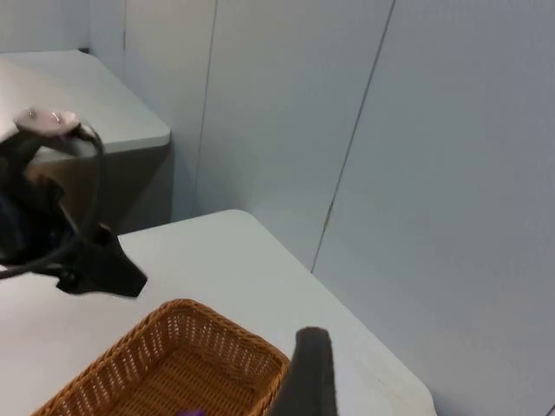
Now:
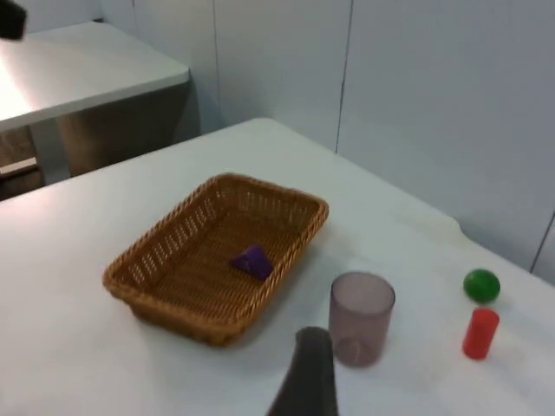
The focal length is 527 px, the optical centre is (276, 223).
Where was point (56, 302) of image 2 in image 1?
out of view
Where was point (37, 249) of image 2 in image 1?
out of view
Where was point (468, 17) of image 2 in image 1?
[483, 198]
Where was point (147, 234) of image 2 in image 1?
[73, 384]
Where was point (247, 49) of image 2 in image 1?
[236, 137]
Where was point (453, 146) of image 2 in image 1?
[440, 317]
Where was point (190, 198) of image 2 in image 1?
[135, 330]
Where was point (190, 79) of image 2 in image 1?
[170, 142]
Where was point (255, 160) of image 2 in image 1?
[221, 268]
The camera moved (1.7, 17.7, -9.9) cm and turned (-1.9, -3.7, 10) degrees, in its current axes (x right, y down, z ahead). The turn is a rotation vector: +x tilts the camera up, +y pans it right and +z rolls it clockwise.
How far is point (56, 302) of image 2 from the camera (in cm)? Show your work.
Same point in image 1: out of view, so can't triangulate
Depth by eye ≈ 68.6 cm
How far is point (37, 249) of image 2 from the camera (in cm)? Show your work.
Same point in image 1: out of view, so can't triangulate
Depth by eye ≈ 77.1 cm
